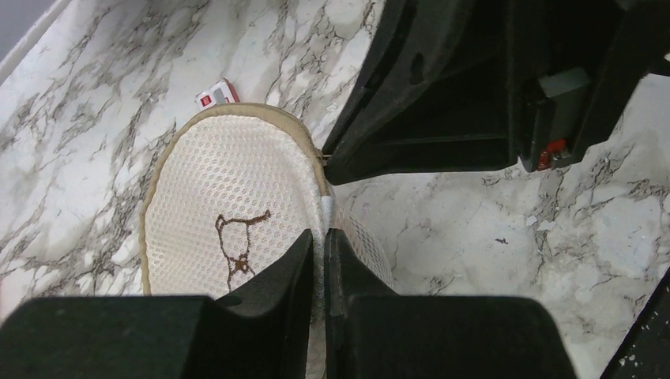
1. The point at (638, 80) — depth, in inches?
That's 3.4 inches.
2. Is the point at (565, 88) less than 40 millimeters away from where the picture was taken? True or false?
False
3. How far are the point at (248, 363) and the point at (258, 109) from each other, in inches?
They're about 5.8 inches apart.
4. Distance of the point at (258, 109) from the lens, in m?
Estimated at 0.171 meters.
